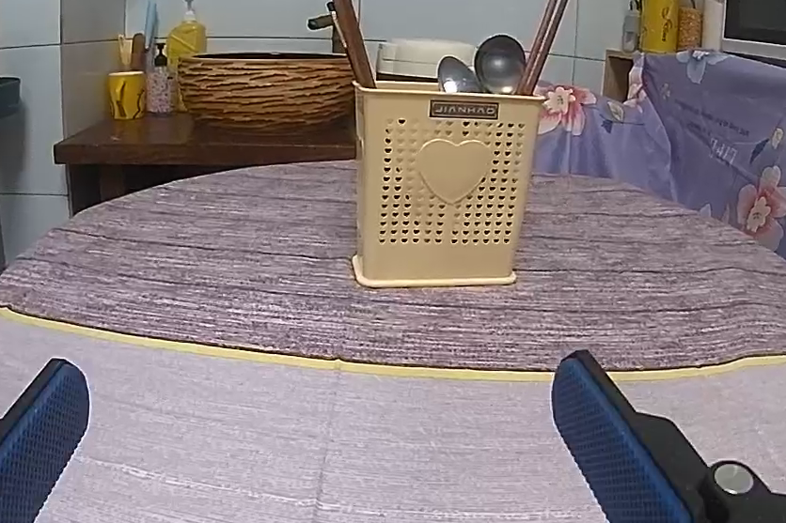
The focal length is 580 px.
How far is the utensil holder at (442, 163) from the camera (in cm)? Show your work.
True size ≈ 13.5 cm
Edges: (357, 186), (528, 189)
Size in the image = √((528 − 357)² + (189 − 186)²) = 171 px
Depth = focal length × true size / size in the image = 580 × 13.5 / 171 = 45.8 cm
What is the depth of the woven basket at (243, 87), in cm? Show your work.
True size ≈ 13.6 cm
Edges: (265, 53), (265, 128)
Size in the image = 128 − 53 = 75 px
Depth = focal length × true size / size in the image = 580 × 13.6 / 75 = 105.2 cm
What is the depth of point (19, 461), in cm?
7.8
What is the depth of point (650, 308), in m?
0.40
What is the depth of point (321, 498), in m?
0.23
